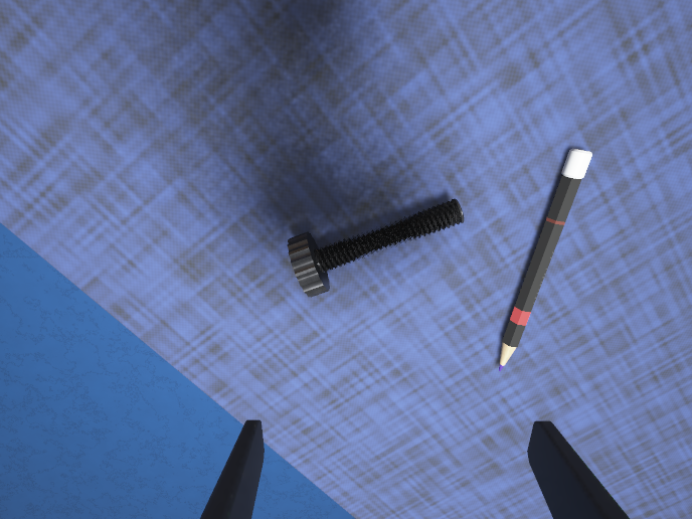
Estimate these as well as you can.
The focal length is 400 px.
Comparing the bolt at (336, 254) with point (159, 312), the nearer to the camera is the bolt at (336, 254).
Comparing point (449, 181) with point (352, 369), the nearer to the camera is point (449, 181).
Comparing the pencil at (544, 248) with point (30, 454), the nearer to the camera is the pencil at (544, 248).
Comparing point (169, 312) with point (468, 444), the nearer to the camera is point (169, 312).
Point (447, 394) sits 24 centimetres from the camera.
